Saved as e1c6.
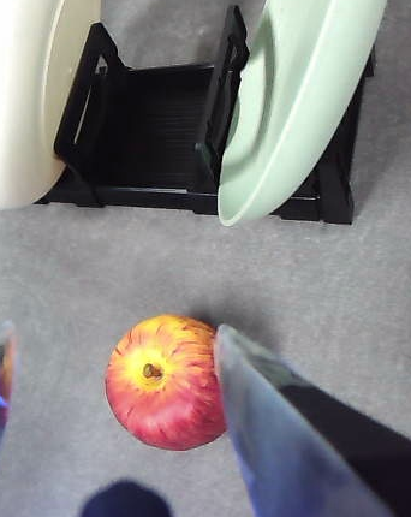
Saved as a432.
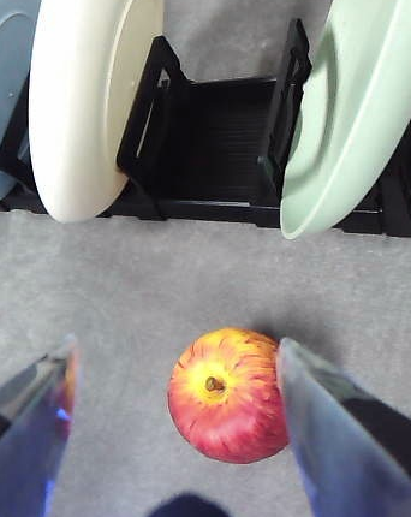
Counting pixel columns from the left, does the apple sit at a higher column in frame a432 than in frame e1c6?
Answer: yes
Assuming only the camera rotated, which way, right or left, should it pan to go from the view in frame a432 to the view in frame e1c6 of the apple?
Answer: right
